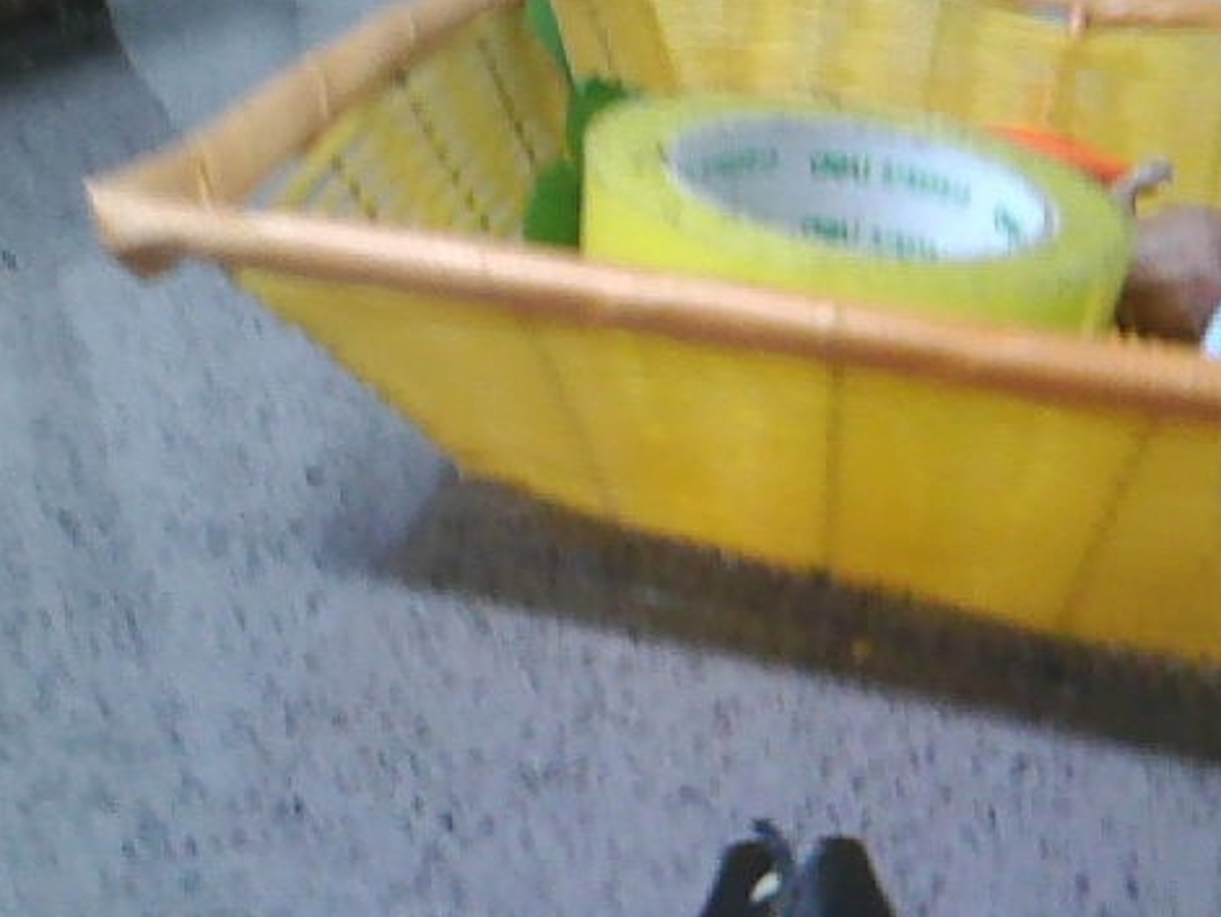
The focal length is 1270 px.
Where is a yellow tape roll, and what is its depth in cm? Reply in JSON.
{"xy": [915, 214], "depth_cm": 29.9}
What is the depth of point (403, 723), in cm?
20.1
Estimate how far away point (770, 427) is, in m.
0.19
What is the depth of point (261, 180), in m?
0.22
